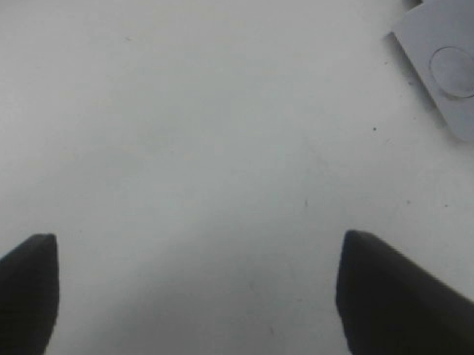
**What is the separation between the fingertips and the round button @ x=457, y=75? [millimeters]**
about 253 mm

